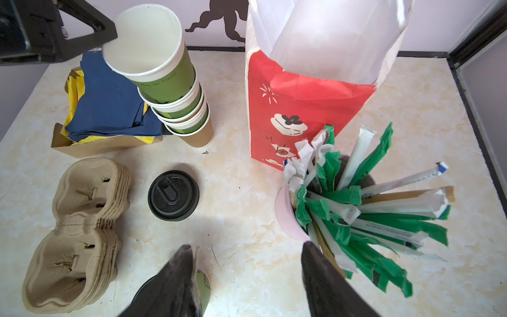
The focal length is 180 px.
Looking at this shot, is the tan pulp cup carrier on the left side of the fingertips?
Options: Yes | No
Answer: Yes
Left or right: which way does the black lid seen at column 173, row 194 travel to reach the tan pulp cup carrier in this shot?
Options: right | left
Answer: left
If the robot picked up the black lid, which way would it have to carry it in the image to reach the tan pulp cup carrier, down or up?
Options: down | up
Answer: down
